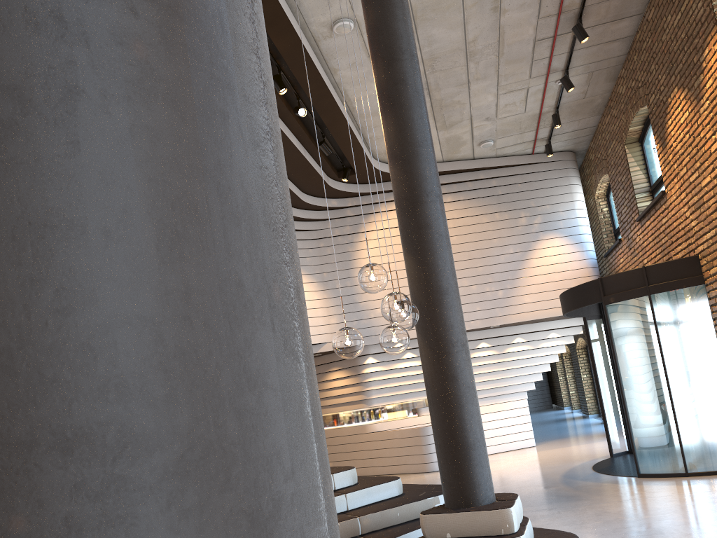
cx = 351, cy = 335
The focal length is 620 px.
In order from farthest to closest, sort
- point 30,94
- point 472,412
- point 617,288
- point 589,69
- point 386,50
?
point 589,69
point 617,288
point 386,50
point 472,412
point 30,94

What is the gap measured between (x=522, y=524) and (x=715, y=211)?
16.4 feet

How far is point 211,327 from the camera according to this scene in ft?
0.93

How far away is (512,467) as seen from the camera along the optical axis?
36.7 ft

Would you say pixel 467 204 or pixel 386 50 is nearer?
pixel 386 50

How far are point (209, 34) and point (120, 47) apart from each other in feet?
0.20

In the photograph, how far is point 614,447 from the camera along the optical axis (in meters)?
10.6

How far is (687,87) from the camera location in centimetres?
734

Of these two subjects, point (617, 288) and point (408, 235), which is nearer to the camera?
point (408, 235)

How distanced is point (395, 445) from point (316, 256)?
13.9 ft

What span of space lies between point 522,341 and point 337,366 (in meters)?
4.13

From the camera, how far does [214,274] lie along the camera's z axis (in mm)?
290

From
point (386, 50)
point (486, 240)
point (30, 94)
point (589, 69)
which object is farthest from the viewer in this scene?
point (486, 240)

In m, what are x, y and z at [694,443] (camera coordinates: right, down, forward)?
(4.37, 1.37, 7.87)

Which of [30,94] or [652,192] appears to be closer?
[30,94]

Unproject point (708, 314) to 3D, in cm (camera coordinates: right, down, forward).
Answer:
(455, -27, 786)

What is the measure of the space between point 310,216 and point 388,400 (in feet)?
13.8

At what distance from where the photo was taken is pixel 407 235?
15.4 feet

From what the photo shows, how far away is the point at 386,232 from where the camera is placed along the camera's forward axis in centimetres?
1281

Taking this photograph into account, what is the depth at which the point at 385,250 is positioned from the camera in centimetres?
1277

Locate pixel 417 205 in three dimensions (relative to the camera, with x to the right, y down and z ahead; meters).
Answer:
(0.50, -0.98, 4.66)

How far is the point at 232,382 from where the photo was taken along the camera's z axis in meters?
0.29

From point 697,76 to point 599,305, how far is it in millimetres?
4579
